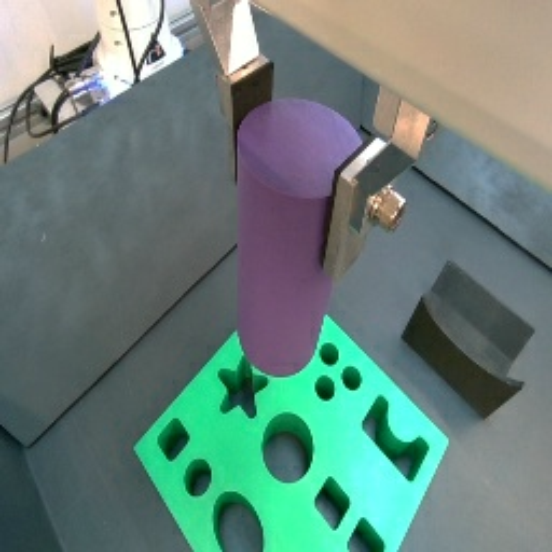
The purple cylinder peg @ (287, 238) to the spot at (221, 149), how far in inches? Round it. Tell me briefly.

Looks like 16 inches.

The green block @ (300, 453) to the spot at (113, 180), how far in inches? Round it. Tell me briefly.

Looks like 13 inches.

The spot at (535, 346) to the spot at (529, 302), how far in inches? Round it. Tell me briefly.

Looks like 2 inches.

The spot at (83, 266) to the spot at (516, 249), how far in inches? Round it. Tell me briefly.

Looks like 25 inches.

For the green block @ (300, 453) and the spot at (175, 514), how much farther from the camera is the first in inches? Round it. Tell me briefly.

3 inches, approximately.

